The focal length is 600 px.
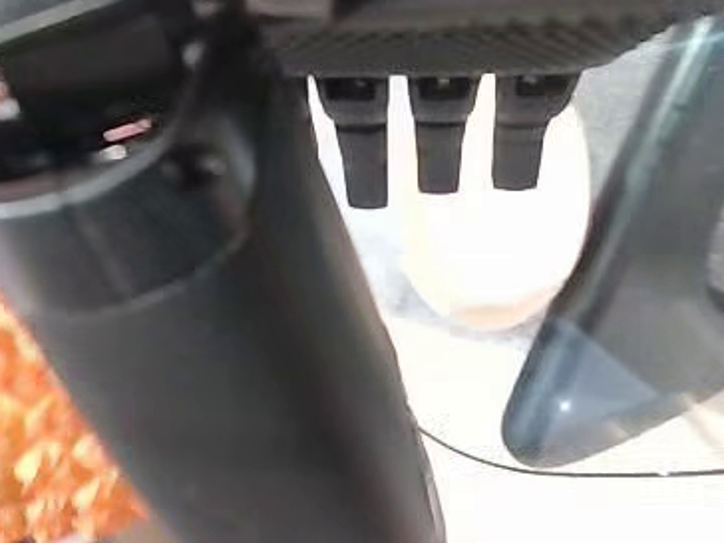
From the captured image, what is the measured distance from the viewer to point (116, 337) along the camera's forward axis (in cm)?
5.7

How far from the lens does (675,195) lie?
0.316 m

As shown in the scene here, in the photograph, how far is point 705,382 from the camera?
12.80 inches

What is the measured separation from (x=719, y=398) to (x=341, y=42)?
1.091ft

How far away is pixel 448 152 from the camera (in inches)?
6.26

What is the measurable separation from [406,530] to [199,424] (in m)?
0.037

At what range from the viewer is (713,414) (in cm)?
32.5

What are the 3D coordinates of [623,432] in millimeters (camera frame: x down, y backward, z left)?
(102, -380, -166)

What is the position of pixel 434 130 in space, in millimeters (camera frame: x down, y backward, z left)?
(-36, -150, -19)

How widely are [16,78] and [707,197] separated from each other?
0.328m

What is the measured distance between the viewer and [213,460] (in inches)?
2.65

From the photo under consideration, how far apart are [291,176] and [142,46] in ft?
0.058

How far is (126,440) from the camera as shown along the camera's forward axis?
0.066 m

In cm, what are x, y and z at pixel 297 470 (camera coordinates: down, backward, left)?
(2.3, -7.0, 0.7)

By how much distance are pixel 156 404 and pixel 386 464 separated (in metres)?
0.031

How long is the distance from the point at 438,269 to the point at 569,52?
395 millimetres

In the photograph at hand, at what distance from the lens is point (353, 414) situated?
71 mm

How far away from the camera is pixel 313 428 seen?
0.068 metres
